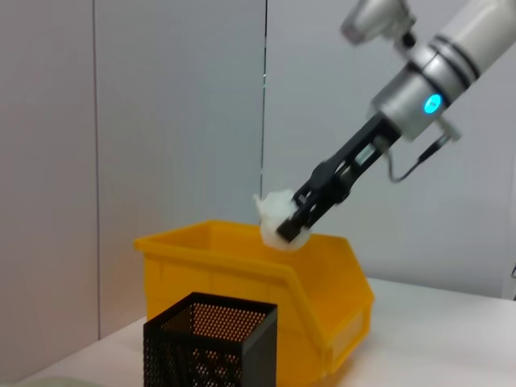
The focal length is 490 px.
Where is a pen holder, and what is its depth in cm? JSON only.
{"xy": [210, 343], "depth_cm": 31.0}
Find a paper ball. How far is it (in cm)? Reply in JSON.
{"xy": [274, 213], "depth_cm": 48.9}
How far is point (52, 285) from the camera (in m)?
0.491
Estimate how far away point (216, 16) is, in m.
0.724
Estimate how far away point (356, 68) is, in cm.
81.2
